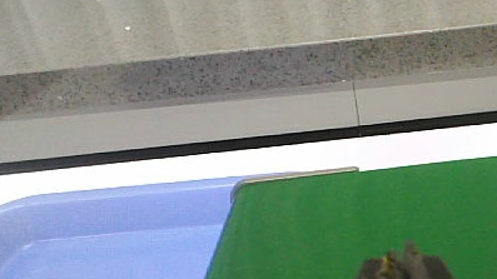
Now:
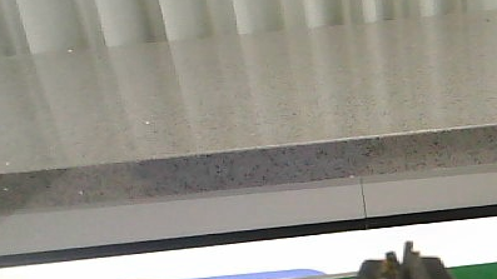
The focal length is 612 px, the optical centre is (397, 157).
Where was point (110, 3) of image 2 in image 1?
out of view
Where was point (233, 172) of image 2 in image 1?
[218, 75]
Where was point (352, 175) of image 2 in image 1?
[344, 80]
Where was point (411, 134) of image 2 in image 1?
[405, 35]
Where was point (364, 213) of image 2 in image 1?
[358, 120]
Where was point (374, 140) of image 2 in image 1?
[367, 42]
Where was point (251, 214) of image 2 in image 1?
[239, 121]
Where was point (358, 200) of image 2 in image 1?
[351, 107]
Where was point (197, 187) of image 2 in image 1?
[181, 92]
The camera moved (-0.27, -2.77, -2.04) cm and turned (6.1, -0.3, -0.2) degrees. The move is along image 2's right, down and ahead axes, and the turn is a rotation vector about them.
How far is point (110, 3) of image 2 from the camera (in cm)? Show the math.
Match in image 1: out of view, so can't triangulate
Depth ≈ 105.7 cm
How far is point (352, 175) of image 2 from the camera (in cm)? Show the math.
Match in image 1: (344, 80)
Lens distortion: small
Corrected for the turn = (344, 80) rotated by (-6.1, 0.3, 0.2) degrees = (348, 145)
Disparity in y = 145 - 175 = -30 px
Pixels from centre = 145 - 157 = -12 px
Depth = (focal length × move down - pixels from centre × move ahead) / disparity = (612 × (-2.77) - (-12) × (-2.04)) / (-30) = (-1695.24 - 24.48) / (-30) = -1719.72 / (-30) = 57.3 cm
